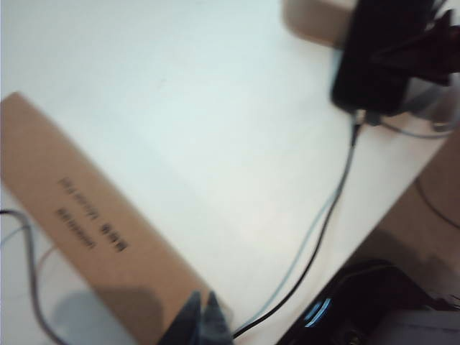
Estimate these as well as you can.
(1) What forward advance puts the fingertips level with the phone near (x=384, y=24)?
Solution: roughly 0.348m
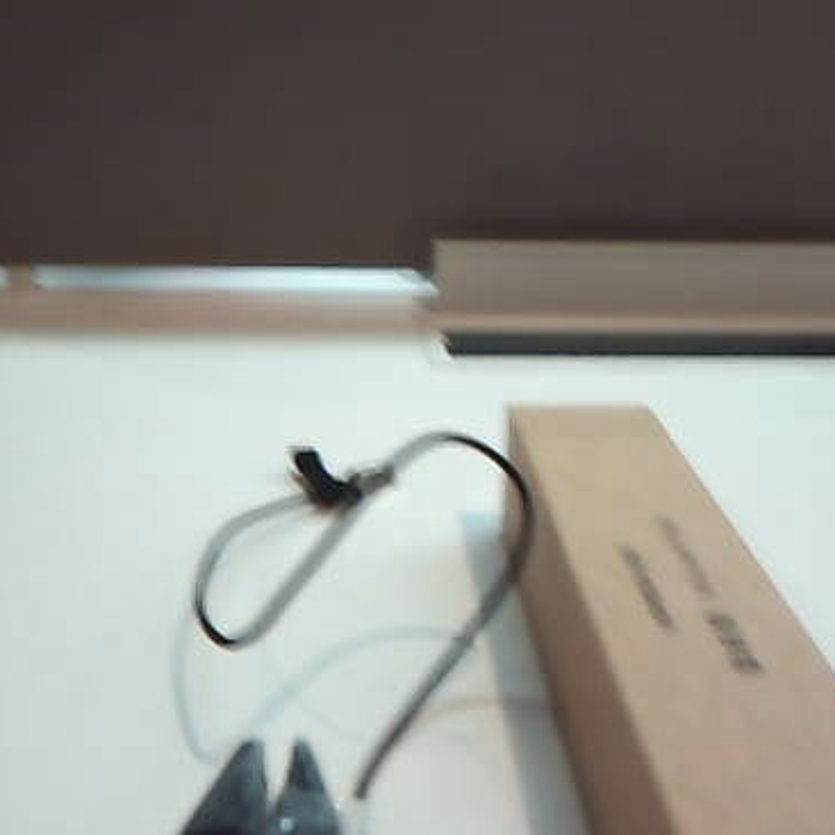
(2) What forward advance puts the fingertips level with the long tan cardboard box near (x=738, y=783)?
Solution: roughly 0.112m
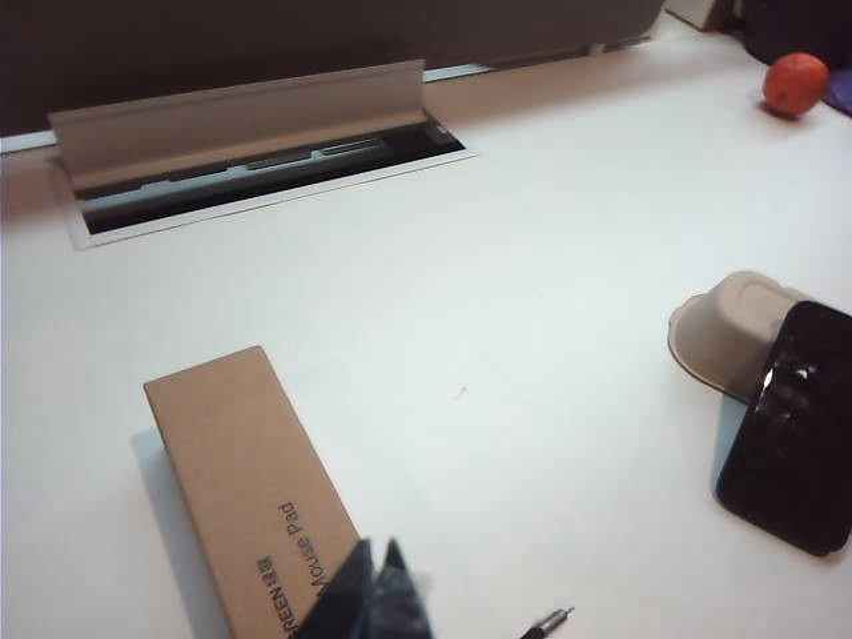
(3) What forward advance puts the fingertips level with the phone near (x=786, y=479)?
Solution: roughly 0.238m
